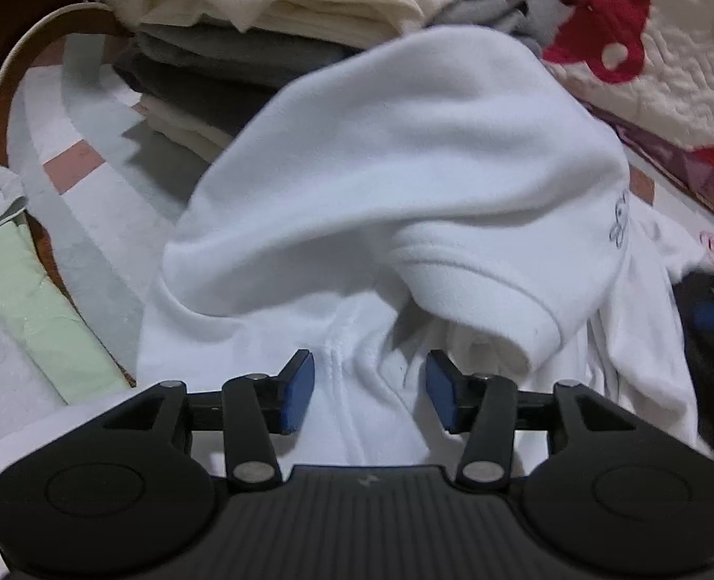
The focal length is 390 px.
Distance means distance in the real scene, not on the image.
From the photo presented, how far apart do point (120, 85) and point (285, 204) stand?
388 mm

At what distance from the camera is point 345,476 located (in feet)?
0.205

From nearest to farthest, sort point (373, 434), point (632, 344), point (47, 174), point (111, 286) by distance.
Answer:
point (373, 434)
point (632, 344)
point (111, 286)
point (47, 174)

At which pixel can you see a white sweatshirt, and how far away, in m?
(404, 165), 0.158 m

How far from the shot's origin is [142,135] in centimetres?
31.7

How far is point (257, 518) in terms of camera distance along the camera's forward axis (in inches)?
2.03

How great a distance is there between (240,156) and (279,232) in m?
0.041

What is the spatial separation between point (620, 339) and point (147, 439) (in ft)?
0.825

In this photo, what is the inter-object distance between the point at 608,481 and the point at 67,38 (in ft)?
1.814

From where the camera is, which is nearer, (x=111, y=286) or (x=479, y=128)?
(x=479, y=128)

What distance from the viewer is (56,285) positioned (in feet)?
0.746

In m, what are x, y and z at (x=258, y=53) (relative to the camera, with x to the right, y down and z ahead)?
(-0.053, -0.123, 0.174)

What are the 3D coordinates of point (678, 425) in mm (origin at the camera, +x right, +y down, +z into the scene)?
(182, 82, 157)

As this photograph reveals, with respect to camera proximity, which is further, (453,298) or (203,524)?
(453,298)

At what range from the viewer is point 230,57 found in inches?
7.27

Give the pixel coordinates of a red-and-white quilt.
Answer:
(702,49)

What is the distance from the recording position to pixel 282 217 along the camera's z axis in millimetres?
161

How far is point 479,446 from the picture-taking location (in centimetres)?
7.0

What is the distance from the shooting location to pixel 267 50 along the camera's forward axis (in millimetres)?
170
